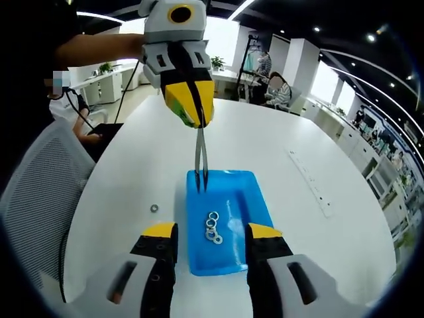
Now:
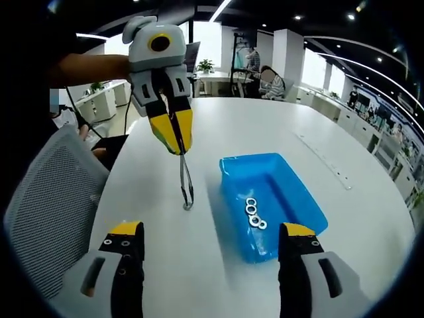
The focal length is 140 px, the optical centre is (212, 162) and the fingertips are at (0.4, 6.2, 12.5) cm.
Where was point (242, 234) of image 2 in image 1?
[194, 246]
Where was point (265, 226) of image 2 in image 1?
[221, 242]
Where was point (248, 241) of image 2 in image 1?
[199, 254]
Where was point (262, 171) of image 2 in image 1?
[233, 187]
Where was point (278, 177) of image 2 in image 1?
[248, 195]
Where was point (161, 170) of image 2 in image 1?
[147, 167]
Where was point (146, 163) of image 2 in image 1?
[134, 158]
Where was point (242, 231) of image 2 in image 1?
[194, 244]
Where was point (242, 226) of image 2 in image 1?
[196, 239]
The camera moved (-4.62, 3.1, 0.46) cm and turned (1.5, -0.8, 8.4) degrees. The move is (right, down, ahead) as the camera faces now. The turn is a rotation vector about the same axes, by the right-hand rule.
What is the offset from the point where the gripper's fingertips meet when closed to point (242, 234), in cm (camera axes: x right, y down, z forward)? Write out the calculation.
Same point in image 1: (194, 246)
Lens distortion: too large to triangulate
Depth by eye ≈ 15.7 cm
Right of the camera ≈ 3.7 cm
Down from the camera ≈ 9.1 cm
Offset = (right, down, depth) − fingertips = (3.7, 9.1, 15.7) − (0.4, 6.2, 12.5) = (3.3, 2.9, 3.2) cm
Between the fingers? no
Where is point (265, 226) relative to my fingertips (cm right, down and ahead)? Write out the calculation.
Same point in image 1: (221, 242)
Lens distortion: too large to triangulate
Depth by eye ≈ 18.6 cm
Right of the camera ≈ 8.0 cm
Down from the camera ≈ 9.8 cm
Offset = (right, down, depth) − fingertips = (8.0, 9.8, 18.6) − (0.4, 6.2, 12.5) = (7.6, 3.6, 6.1) cm
Between the fingers? no
